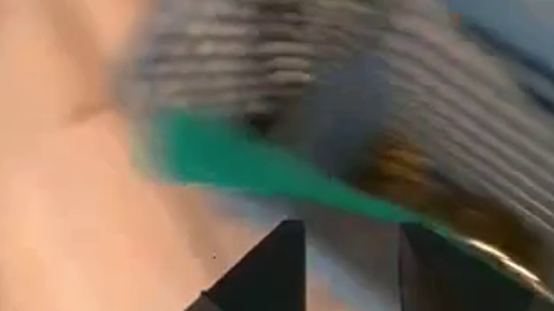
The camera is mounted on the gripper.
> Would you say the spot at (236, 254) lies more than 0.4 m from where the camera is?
no
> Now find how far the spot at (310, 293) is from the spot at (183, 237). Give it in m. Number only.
0.076
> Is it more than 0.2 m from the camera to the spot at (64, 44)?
yes
